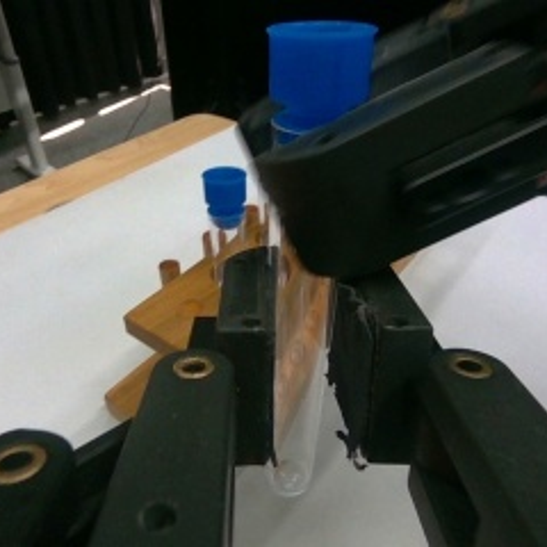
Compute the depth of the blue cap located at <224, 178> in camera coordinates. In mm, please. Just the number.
180
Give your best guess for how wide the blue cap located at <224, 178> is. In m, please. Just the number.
0.014
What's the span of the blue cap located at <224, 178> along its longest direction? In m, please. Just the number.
0.022
